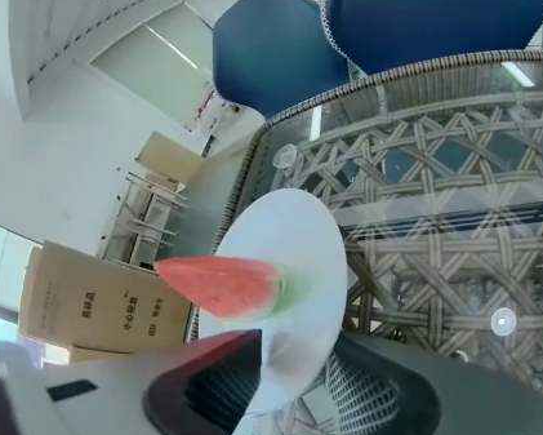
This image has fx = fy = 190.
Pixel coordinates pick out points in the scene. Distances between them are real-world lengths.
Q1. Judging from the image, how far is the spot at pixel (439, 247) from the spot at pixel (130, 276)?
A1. around 1.510 meters

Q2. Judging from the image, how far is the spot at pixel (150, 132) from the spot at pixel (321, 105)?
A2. around 3.314 meters

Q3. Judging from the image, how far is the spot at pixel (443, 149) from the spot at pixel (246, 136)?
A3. around 2.373 meters

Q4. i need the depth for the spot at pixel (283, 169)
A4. around 0.206 meters

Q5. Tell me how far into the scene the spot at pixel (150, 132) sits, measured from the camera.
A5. around 2.655 meters

